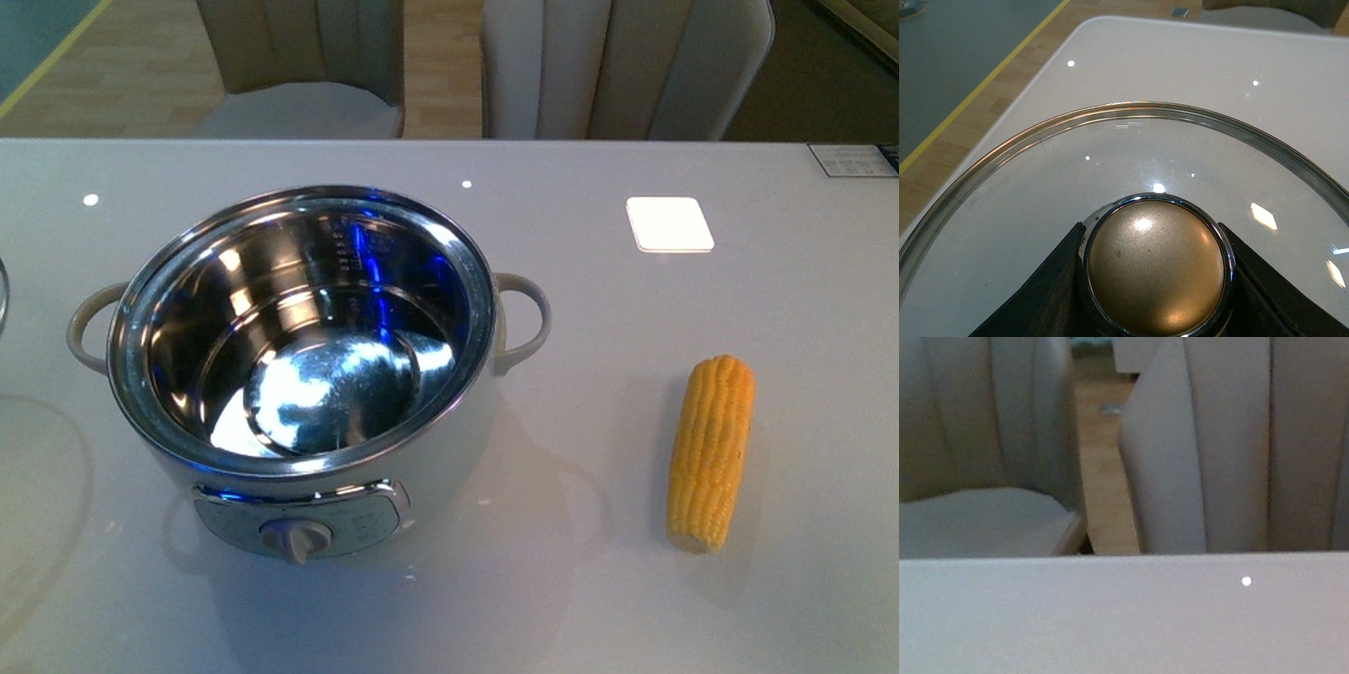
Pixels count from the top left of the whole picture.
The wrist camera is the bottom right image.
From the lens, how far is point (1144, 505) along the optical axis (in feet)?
3.66

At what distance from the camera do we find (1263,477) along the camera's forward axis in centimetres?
110.0

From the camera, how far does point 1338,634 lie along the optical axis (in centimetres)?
63.1

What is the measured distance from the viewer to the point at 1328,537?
1.08 m

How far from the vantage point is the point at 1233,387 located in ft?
3.43

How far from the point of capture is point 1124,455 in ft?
3.59

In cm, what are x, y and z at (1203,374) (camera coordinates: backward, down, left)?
(-105.1, -20.5, -12.8)

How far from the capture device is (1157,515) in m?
1.12

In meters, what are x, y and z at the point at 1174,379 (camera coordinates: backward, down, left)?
(-1.053, -0.196, -0.081)

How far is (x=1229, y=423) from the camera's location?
1.06 m

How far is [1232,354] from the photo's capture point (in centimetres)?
103.6

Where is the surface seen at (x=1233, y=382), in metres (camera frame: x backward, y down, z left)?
(-1.044, -0.193, -0.174)
